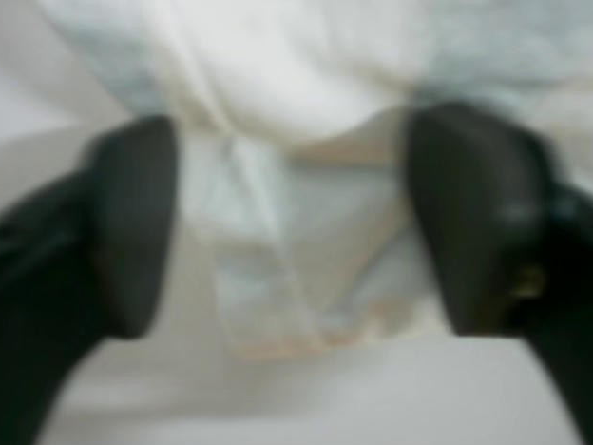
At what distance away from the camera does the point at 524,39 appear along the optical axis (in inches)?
4.46

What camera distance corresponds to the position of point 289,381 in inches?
6.45

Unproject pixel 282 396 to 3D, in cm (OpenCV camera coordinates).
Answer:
(-0.4, 5.4, 16.7)

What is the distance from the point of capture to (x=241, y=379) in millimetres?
167

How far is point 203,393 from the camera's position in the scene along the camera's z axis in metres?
0.173

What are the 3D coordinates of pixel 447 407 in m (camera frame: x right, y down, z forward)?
(0.045, 0.054, 0.156)

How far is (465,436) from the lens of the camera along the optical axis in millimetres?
159

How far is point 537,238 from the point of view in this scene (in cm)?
7.3

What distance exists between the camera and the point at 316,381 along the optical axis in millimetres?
162

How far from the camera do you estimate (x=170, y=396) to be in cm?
17.7

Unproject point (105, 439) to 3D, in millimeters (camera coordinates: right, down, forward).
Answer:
(-68, 77, 193)

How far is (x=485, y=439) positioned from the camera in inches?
6.23
